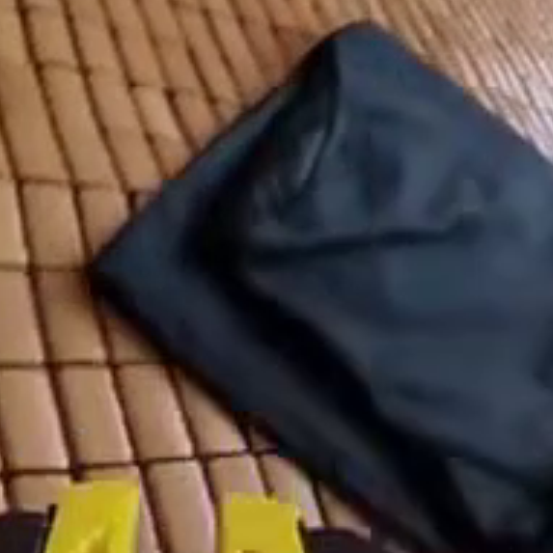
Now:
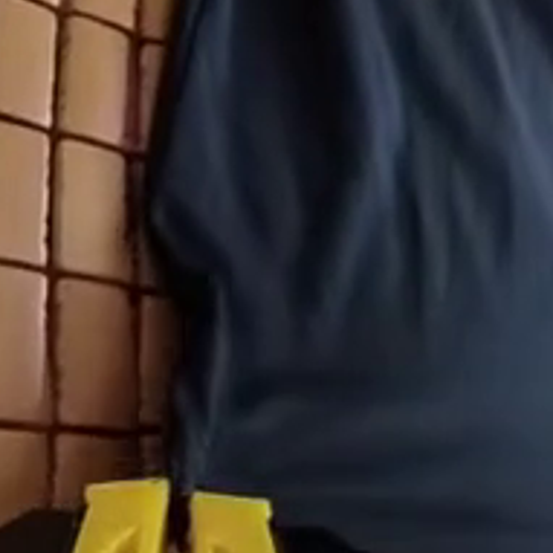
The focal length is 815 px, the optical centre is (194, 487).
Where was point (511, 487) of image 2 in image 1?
out of view
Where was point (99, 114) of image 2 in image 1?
out of view
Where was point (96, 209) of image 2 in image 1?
out of view
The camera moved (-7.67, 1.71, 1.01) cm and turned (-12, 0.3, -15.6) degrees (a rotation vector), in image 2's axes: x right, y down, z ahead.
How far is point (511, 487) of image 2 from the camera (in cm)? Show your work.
Same point in image 1: out of view, so can't triangulate
Depth ≈ 28.4 cm
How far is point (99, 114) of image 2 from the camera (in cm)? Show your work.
Same point in image 1: out of view, so can't triangulate
Depth ≈ 20.6 cm
